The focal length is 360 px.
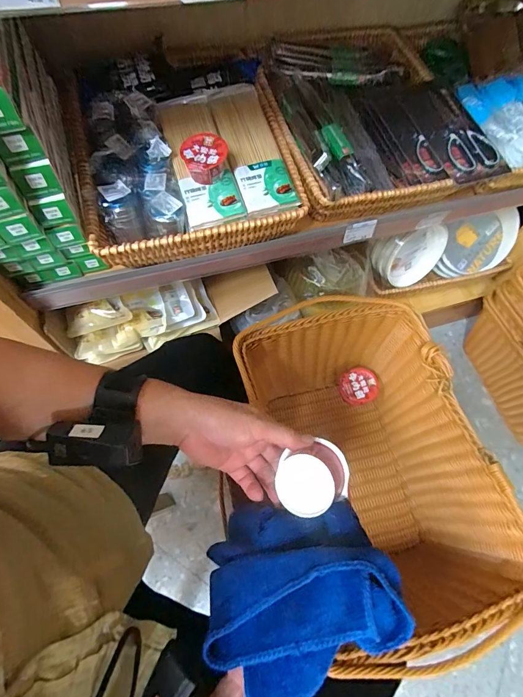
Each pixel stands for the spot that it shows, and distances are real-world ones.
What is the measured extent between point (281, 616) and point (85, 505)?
0.237 meters

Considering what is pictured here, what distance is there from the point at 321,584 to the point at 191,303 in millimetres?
567

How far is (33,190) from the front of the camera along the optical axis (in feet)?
1.344

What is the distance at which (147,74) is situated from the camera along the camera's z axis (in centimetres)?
61.3

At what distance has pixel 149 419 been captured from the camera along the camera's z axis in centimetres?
31.8

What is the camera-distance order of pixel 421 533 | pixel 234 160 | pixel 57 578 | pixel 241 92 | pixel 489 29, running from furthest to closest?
pixel 489 29
pixel 421 533
pixel 241 92
pixel 234 160
pixel 57 578

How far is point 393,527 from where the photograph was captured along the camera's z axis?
0.716m

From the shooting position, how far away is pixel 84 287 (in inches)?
22.77

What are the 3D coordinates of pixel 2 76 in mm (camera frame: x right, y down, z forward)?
(-241, -254, 316)

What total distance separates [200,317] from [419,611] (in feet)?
1.976

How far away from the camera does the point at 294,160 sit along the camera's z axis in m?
0.601

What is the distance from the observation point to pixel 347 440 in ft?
2.570

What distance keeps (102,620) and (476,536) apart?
56.0cm

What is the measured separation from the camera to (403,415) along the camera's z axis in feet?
2.354

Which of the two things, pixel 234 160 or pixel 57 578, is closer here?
pixel 57 578

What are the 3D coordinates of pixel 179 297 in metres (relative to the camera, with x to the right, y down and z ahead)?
(-0.171, -0.109, 0.740)

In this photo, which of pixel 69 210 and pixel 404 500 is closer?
pixel 69 210

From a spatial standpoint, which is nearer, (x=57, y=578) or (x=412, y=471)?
(x=57, y=578)

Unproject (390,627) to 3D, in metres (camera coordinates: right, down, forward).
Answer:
(0.100, 0.214, 0.290)

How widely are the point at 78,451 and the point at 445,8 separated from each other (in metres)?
1.148

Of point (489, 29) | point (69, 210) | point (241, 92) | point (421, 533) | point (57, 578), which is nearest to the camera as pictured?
point (57, 578)

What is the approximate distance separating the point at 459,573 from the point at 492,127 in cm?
77.8

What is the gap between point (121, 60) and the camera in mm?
596
